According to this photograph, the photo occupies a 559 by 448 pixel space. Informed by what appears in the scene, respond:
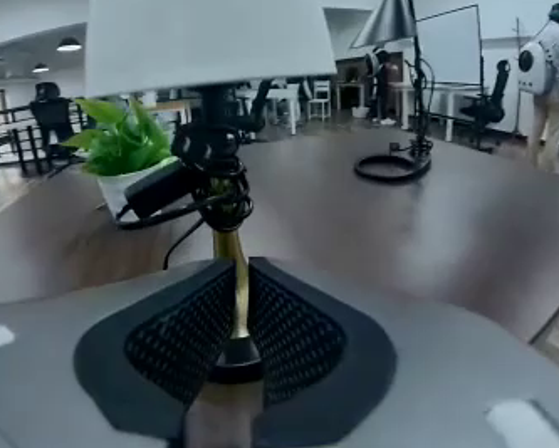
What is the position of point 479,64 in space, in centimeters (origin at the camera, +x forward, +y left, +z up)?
(204.1, -224.5, 149.5)

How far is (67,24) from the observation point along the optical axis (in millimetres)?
1986

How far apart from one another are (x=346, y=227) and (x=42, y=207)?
0.591m

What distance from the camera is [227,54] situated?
86 millimetres

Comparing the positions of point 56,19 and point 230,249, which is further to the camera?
point 56,19

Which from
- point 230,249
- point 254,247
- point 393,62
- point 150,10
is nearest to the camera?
point 150,10

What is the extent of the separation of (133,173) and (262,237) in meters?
0.204

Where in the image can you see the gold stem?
[242, 299]

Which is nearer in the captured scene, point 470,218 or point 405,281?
point 405,281

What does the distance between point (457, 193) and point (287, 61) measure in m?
0.448

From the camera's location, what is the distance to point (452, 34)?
7.100ft

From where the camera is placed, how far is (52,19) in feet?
6.110

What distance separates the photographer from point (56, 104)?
2.171 m

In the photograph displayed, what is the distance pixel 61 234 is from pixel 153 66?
40.8 centimetres

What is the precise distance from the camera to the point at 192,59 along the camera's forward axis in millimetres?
83

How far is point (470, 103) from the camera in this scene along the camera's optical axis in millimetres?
2742

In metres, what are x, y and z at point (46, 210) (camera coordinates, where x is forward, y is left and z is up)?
(0.404, 0.466, -0.009)

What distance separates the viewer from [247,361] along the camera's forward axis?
7.76 inches
